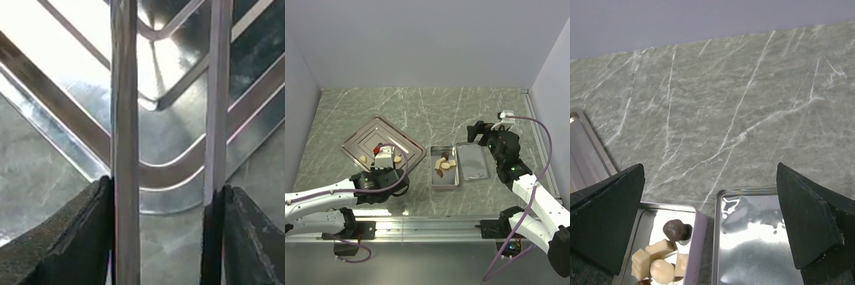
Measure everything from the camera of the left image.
Is the surface at (36, 94) less than 50 centimeters away from where the picture was taken? Answer yes or no.

Yes

Judging from the image, how far is the surface at (148, 218) from the surface at (8, 132)? (Unit: cm) Digits only.

7.6

Say how far the surface at (36, 94) is from the surface at (158, 261). (Unit: cm) Digits only.

9.5

Would you say the surface at (45, 142) is behind the surface at (100, 261), depth-wise, from the camera's view? Answer yes or no.

Yes

the depth at the surface at (148, 218)? (Unit: cm) Digits only.

25.0

camera to the surface at (173, 257) distance pls
(Unit: cm) Digits only.

24.9

How far is the surface at (100, 261) to the surface at (173, 257)? (Unit: cm) Digits only.

12.7

